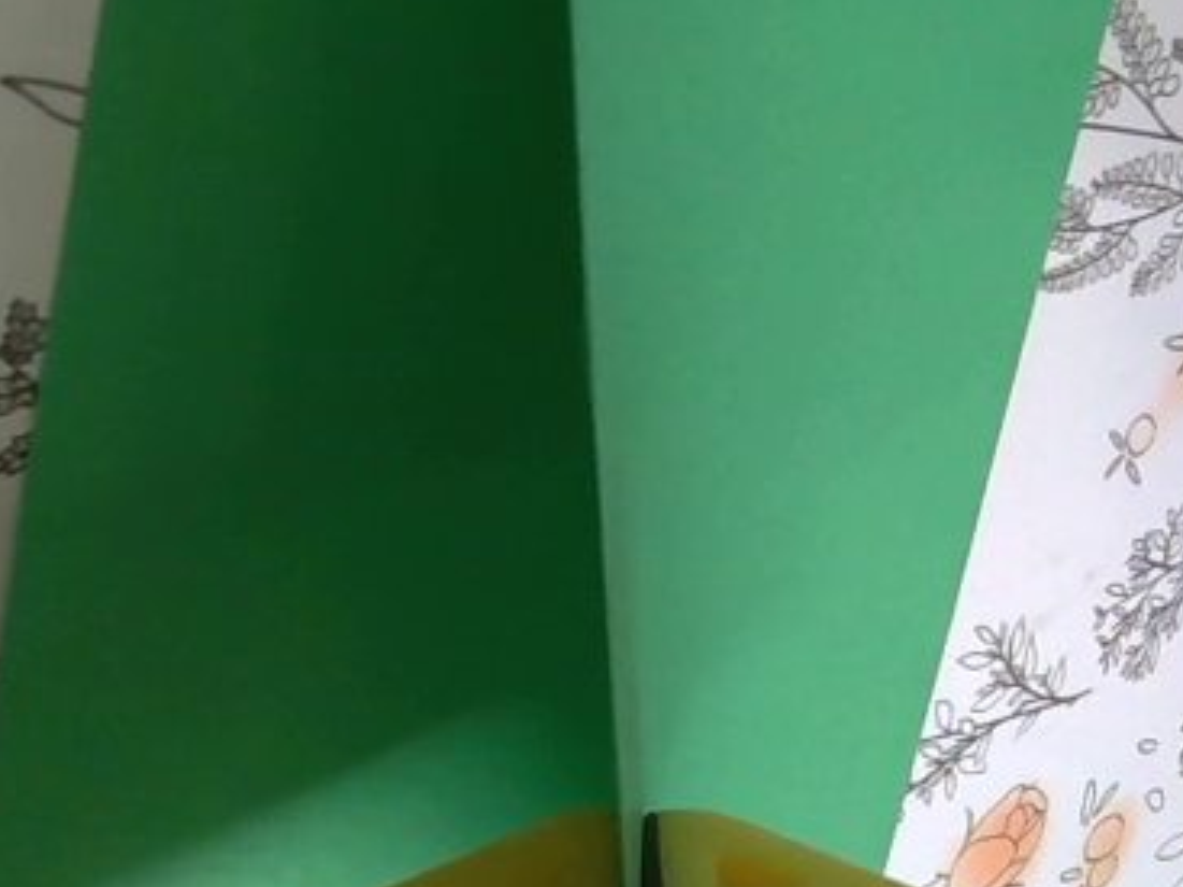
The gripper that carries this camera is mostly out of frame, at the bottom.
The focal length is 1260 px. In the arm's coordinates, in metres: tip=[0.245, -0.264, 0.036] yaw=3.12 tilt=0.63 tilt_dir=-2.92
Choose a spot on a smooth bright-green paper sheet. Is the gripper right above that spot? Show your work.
Smooth bright-green paper sheet: pixel (304, 653)
Spot straight below the gripper: (501, 738)
Error right in the image ≈ -0.016 m
Error up in the image ≈ 0.014 m
Image right, in the arm's axes = (cos(yaw), sin(yaw)) = (cos(3.12), sin(3.12)) = (-1.000, 0.022)
Image up, in the arm's axes = (-sin(yaw), cos(yaw)) = (-0.022, -1.000)
Move = error right * image right + error up * image up = -0.016 * (-1.000, 0.022) + 0.014 * (-0.022, -1.000) = (0.016, -0.014) m
New position = tip + move = (0.245, -0.264) + (0.016, -0.014) = (0.261, -0.278) m
Distance to move = sqrt(0.016^2 + (-0.014)^2) = 0.021 m
Lined up (within 0.02 m)? 0.021 >= 0.02, so no
